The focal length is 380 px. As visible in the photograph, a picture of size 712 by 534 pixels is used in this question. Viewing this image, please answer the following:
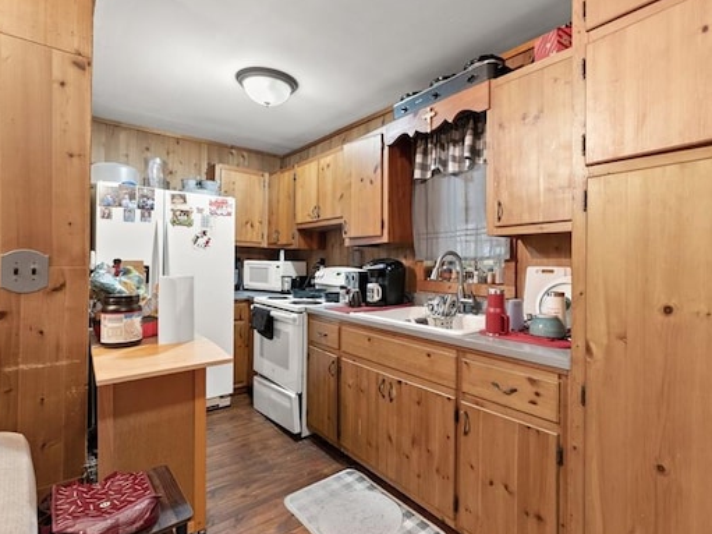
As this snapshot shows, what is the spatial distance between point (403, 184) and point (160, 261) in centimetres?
197

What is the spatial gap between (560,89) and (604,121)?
470 millimetres

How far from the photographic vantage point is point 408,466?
1.92 metres

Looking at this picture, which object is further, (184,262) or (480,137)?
(184,262)

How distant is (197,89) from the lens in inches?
115

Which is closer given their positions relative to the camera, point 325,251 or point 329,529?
point 329,529

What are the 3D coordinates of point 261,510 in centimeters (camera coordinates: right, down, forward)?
(-46, 121, 194)

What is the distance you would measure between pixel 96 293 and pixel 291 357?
1.35 metres

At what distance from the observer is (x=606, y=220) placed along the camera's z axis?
1.18 metres

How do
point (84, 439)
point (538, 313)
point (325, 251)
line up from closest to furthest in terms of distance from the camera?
point (84, 439), point (538, 313), point (325, 251)

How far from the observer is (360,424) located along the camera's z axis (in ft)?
7.38

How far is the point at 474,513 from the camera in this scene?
159 cm

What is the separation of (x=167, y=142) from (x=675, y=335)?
4236 millimetres

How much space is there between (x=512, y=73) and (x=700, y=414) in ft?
5.04

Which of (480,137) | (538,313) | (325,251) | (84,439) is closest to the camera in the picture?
(84,439)

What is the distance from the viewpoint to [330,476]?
2246 millimetres

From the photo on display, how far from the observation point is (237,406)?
335 cm

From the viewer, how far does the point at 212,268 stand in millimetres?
3321

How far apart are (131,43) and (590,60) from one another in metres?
2.44

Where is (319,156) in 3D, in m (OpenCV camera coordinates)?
(-0.31, -0.99, 3.47)

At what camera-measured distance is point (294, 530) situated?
1794mm

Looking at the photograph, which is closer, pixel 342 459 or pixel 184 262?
pixel 342 459

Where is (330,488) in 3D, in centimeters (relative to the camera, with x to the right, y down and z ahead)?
(-13, 121, 212)
